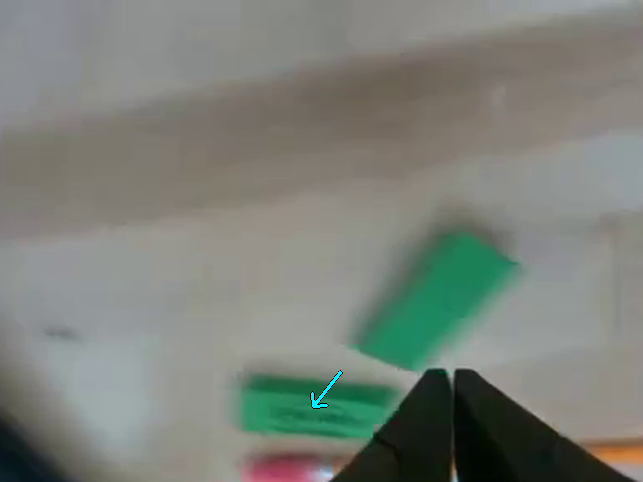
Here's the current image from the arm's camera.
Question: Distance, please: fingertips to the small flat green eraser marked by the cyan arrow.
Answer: Approx. 2.9 inches.

